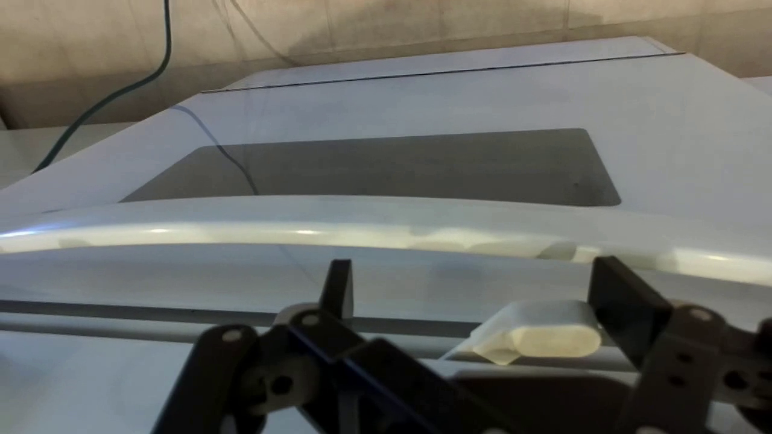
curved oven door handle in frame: true
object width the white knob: 2cm
